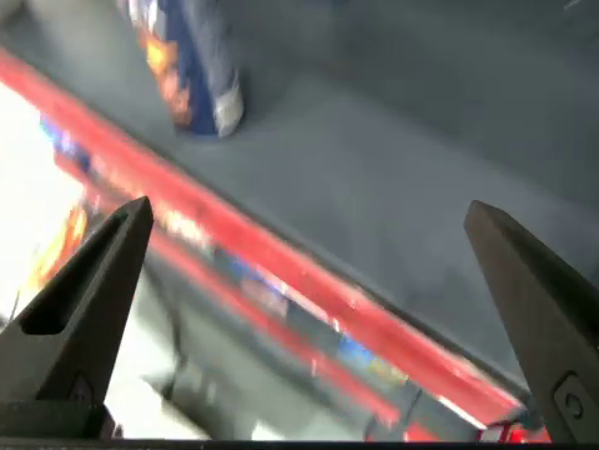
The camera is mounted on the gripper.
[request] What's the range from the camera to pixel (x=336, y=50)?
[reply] 0.375 m
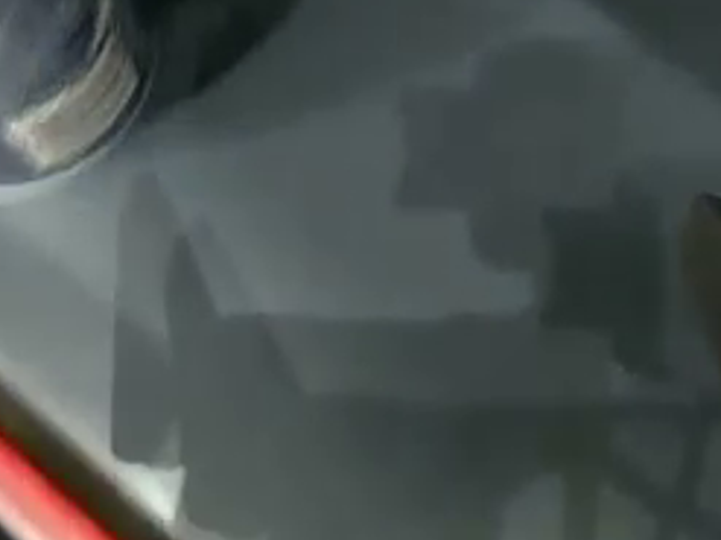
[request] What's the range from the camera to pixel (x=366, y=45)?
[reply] 0.217 m
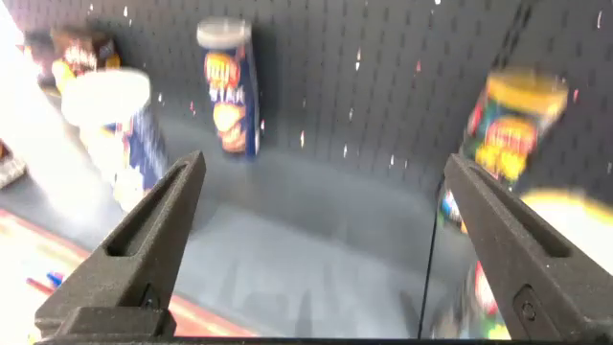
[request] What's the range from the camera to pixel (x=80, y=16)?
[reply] 0.541 m
